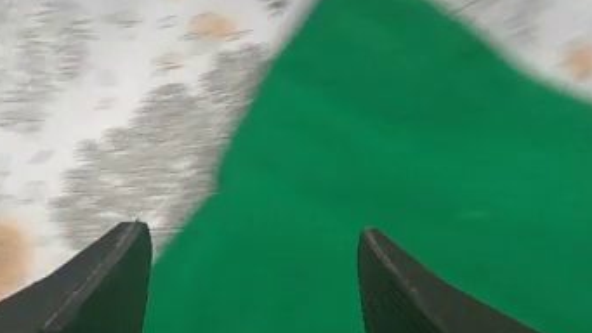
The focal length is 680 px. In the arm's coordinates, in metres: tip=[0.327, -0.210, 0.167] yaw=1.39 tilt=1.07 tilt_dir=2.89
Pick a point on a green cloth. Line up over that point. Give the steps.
Green cloth: at (389, 122)
Spot straight below the gripper: (207, 263)
Error right in the picture ≈ 0.082 m
Error up in the picture ≈ 0.066 m
Picture right, in the arm's axes = (cos(yaw), sin(yaw)) = (cos(1.39), sin(1.39)) = (0.180, 0.984)
Picture up, in the arm's axes = (-sin(yaw), cos(yaw)) = (-0.984, 0.180)
Move = error right × picture right + error up × picture up = 0.082 × (0.180, 0.984) + 0.066 × (-0.984, 0.180) = (-0.050, 0.093) m
Target = tip + move = (0.327, -0.210) + (-0.050, 0.093) = (0.277, -0.117) m
Length of the move = √((-0.050)² + 0.093²) = 0.106 m
Lined up already (within 0.02 m)? 0.106 ≥ 0.02, so no
